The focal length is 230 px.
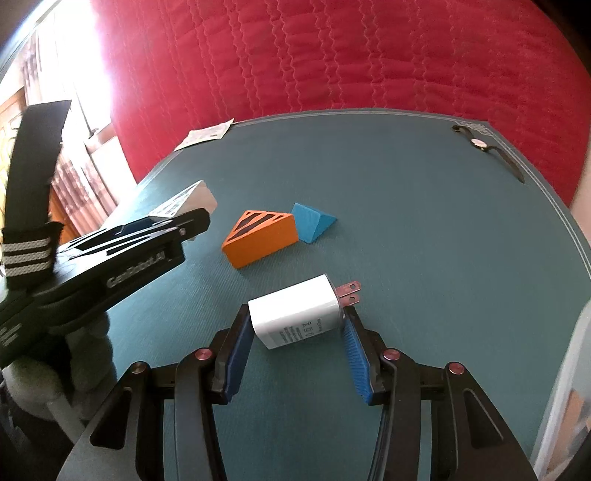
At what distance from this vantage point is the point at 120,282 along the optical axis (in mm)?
75

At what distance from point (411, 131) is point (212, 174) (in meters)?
0.33

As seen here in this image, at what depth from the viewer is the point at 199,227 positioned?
0.16 metres

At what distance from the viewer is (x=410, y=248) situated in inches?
6.59

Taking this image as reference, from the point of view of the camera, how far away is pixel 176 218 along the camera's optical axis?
144 mm

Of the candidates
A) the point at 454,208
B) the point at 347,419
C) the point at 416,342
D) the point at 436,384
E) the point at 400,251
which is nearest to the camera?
the point at 436,384

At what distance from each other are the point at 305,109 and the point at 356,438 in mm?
582

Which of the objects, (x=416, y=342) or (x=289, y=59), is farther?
(x=289, y=59)

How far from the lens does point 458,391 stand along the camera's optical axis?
0.163ft

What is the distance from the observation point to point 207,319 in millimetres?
157

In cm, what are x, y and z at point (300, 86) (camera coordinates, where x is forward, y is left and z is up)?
(45.0, -1.0, 36.1)

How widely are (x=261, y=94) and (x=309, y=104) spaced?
0.394 ft

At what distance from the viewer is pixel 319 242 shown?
0.19 m

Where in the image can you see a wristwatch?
[484, 146]

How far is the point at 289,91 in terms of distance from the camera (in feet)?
1.52

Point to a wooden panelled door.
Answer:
(14,111)

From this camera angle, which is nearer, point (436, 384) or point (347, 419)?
point (436, 384)

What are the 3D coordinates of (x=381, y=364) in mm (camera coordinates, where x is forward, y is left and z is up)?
(73, -33, -46)

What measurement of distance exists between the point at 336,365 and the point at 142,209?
1.168 feet
